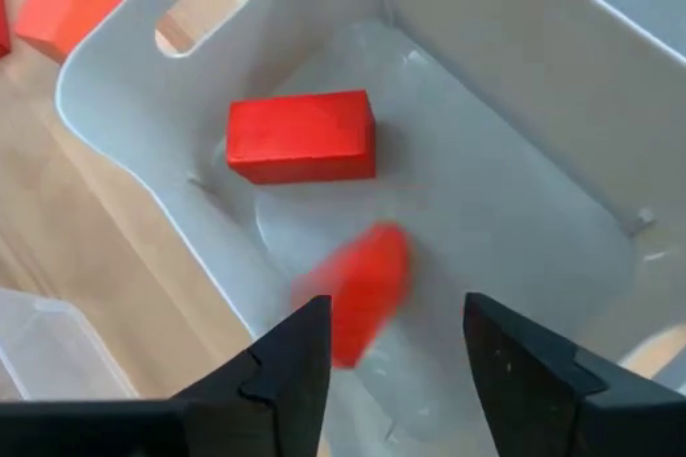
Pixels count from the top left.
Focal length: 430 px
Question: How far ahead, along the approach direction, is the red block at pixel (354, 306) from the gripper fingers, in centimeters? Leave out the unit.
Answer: 5.1

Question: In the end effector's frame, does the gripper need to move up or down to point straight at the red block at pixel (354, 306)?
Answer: down

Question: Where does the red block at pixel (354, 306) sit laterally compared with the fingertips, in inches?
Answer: 0.5 left

